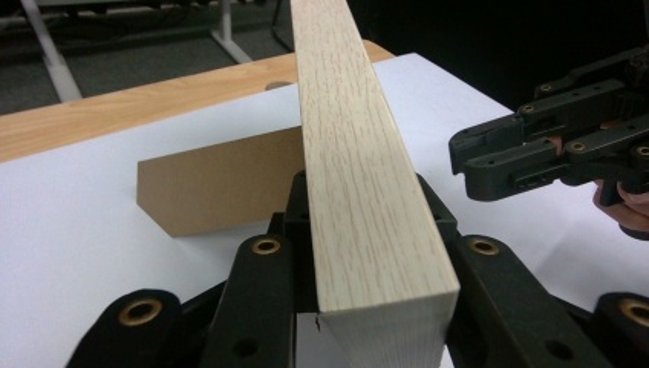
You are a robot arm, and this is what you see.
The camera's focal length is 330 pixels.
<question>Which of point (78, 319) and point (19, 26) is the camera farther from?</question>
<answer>Point (19, 26).</answer>
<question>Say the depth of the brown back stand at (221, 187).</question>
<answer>23.3 centimetres.</answer>
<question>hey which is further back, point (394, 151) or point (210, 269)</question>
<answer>Point (210, 269).</answer>
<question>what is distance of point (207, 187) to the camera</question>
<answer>23.5 centimetres.</answer>
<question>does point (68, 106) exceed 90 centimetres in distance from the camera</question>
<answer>No.</answer>
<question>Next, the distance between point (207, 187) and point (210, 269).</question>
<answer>6.0 centimetres.</answer>
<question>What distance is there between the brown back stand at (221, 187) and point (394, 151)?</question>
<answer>17.5 centimetres.</answer>
